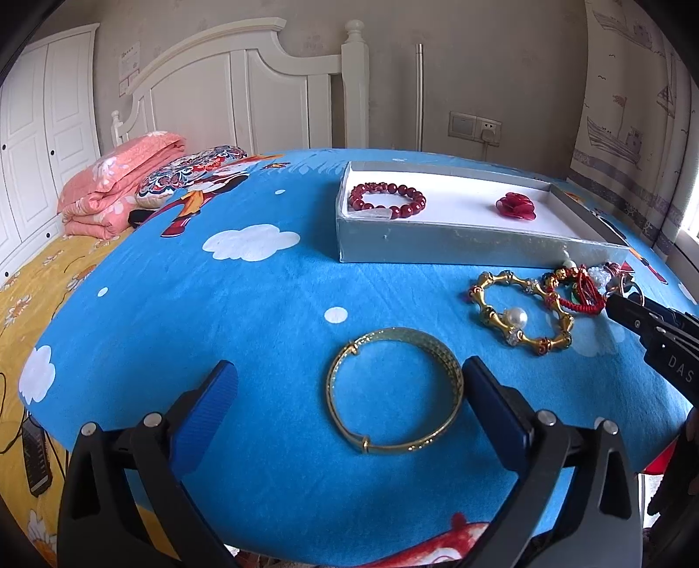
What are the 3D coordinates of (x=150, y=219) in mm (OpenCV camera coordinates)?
(-265, -90, 280)

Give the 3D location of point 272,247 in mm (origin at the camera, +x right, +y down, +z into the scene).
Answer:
(-59, -32, 204)

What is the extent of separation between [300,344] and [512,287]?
0.465ft

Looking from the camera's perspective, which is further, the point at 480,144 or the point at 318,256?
the point at 480,144

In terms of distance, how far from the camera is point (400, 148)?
2.636 feet

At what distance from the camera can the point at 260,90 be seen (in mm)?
734

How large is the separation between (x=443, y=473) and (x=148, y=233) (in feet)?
1.136

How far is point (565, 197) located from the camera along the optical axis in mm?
256

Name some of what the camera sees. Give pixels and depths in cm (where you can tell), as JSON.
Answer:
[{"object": "red bead bracelet", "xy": [387, 199]}, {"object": "pearl bracelet", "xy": [519, 315]}, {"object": "red flower", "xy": [515, 205], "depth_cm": 23.4}, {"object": "blue cloth", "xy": [197, 327], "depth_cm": 13.9}, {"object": "grey tray", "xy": [437, 244], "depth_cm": 17.0}, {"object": "gold bangle", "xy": [395, 390]}]

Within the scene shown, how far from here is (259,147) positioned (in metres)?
0.878

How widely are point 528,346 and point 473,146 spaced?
0.837 metres

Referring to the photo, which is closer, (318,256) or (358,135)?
(318,256)

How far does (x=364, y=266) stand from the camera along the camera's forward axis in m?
0.181

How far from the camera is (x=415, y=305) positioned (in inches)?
5.95

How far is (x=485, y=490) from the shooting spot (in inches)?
2.77

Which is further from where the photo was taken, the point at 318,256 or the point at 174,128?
the point at 174,128

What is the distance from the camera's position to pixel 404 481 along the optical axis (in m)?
0.079

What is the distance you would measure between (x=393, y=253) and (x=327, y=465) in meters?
0.133
